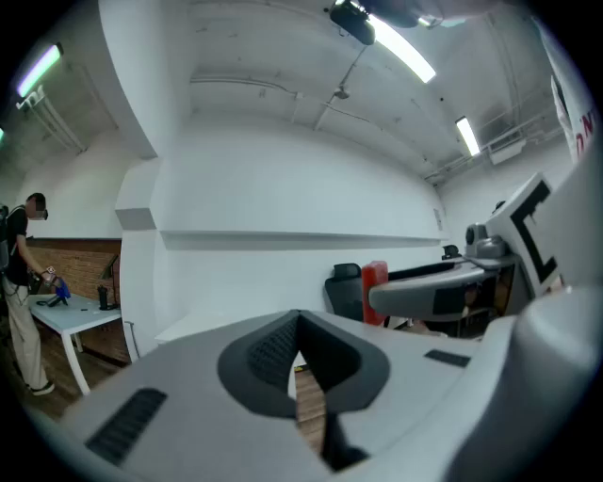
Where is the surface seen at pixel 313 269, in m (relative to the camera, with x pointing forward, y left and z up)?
(1.468, -0.124, -0.307)

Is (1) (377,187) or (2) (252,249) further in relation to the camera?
(1) (377,187)

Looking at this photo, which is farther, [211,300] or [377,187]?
[377,187]

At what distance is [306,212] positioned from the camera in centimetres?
140.2

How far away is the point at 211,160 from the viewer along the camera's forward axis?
116.3 cm

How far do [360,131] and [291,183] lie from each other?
160.1 cm

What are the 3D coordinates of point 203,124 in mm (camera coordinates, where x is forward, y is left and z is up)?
(1189, 1139, 1359)

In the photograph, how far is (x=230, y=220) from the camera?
1.14m

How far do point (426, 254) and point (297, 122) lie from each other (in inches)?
132.67

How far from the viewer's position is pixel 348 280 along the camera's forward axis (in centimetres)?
147.3

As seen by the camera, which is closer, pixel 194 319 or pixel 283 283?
pixel 194 319

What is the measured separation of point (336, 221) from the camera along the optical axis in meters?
1.51

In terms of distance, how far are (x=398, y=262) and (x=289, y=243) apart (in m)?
1.75

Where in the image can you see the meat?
[374, 281]

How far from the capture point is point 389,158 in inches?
92.64

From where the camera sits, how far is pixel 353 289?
1436mm

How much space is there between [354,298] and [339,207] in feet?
3.34

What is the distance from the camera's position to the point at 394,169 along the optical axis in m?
2.30
